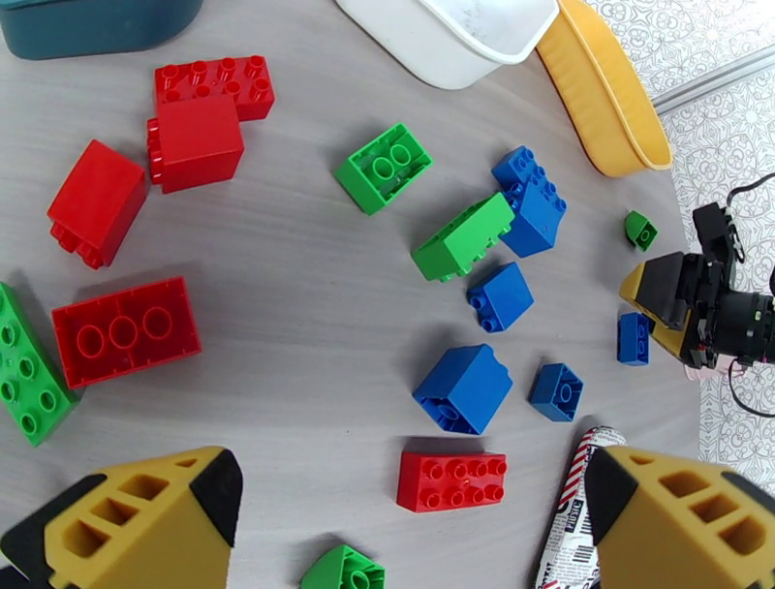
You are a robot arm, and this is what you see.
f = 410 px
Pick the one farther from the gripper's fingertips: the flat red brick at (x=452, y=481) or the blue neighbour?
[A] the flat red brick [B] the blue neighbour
B
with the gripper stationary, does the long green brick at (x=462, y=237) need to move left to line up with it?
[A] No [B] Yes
B
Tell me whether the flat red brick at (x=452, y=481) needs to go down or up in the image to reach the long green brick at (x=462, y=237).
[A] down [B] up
B
